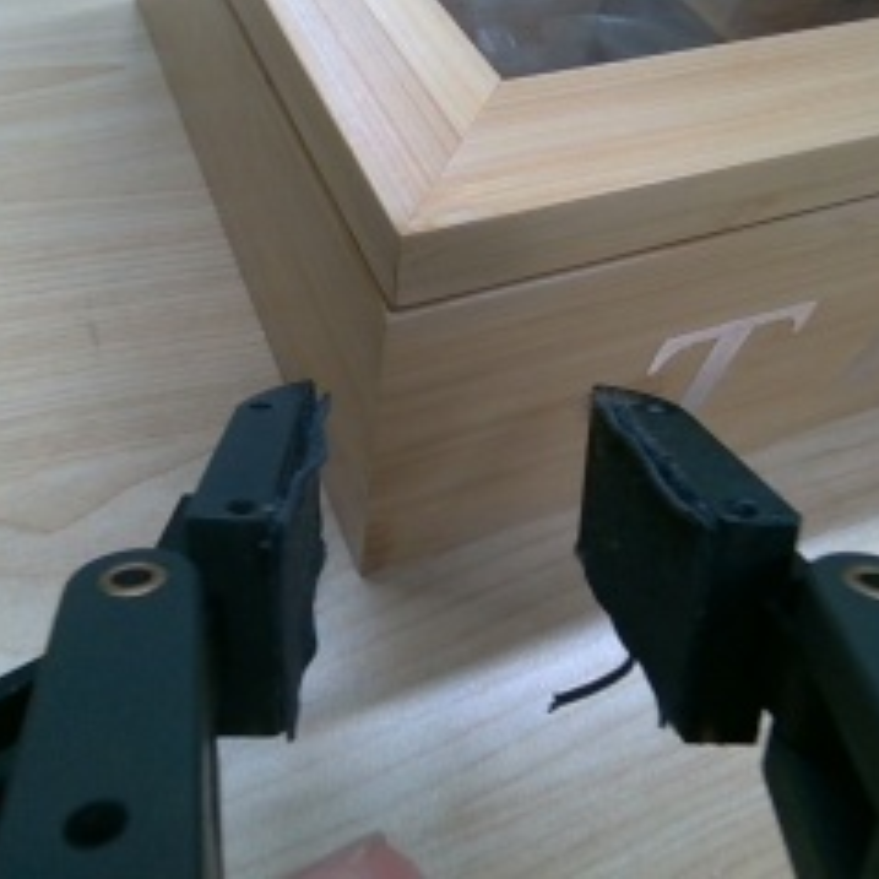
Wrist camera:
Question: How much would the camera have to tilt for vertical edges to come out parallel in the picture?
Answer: ~55°.

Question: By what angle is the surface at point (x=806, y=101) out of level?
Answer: ~1°.

